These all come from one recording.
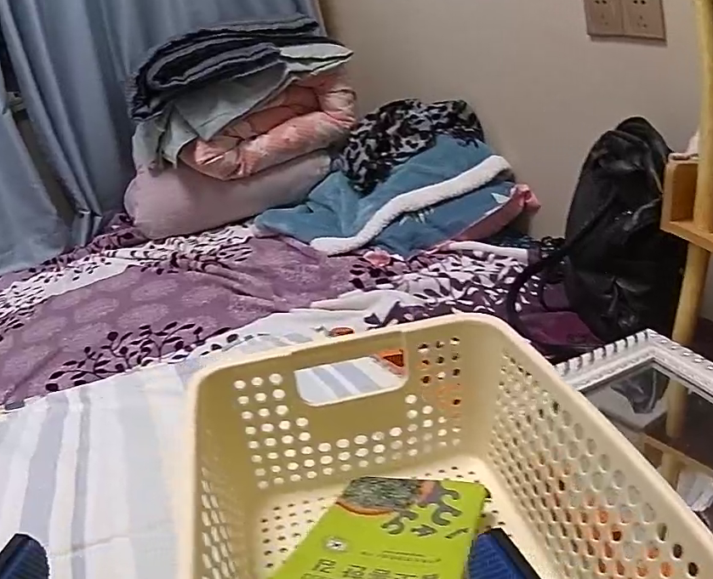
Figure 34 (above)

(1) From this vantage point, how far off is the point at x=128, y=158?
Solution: about 1490 mm
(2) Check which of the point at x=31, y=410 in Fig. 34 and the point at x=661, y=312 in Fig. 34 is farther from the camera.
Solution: the point at x=661, y=312 in Fig. 34
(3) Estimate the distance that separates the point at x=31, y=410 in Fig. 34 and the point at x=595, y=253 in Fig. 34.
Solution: about 758 mm
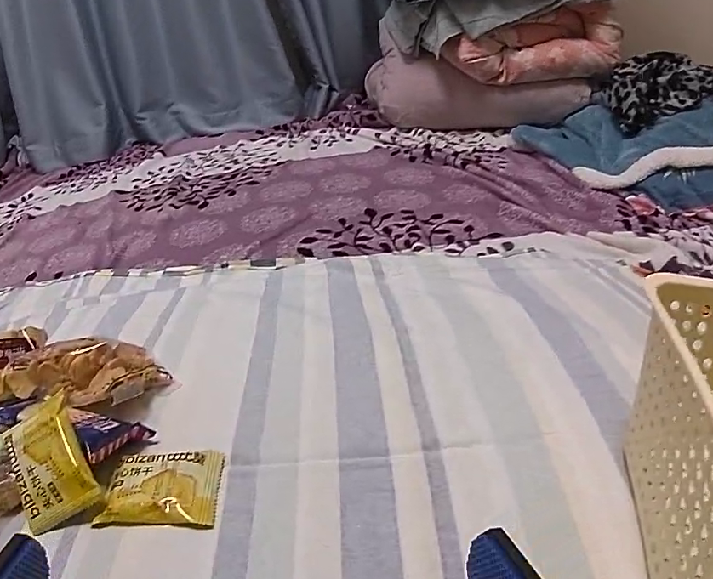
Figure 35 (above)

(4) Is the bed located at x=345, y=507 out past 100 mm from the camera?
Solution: yes
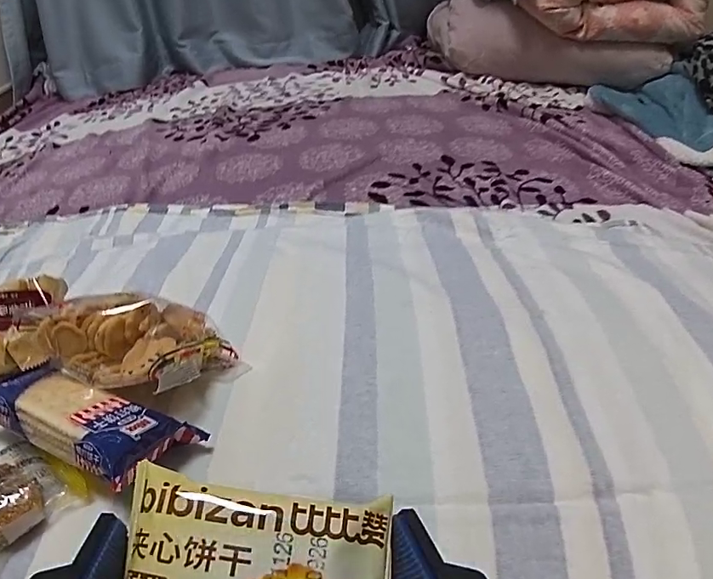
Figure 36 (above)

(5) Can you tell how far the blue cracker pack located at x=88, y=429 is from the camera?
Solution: about 195 mm
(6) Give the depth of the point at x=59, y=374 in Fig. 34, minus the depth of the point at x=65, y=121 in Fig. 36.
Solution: -355 mm
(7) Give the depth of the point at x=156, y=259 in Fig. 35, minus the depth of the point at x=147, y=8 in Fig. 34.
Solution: -673 mm
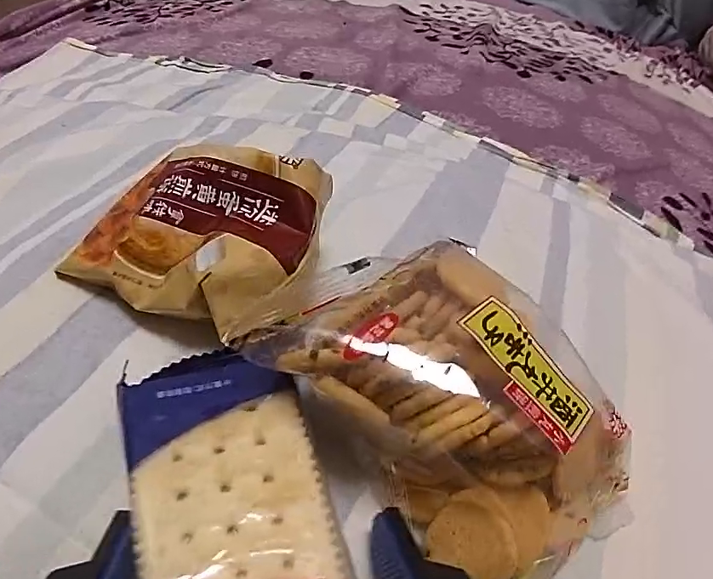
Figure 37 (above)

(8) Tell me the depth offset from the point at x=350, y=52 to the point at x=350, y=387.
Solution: about -495 mm
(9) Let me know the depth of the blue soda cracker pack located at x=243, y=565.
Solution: about 91 mm
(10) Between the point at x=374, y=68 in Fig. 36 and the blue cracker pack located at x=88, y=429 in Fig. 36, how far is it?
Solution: about 1158 mm
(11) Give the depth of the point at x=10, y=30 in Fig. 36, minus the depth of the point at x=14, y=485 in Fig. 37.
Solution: 966 mm
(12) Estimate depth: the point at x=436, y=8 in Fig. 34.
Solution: about 1171 mm
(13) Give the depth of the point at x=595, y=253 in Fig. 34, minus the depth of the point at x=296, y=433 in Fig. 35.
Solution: 374 mm
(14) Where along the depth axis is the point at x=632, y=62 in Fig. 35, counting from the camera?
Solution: about 1037 mm
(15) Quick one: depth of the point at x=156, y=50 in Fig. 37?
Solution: about 597 mm
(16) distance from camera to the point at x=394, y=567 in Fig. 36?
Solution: about 104 mm
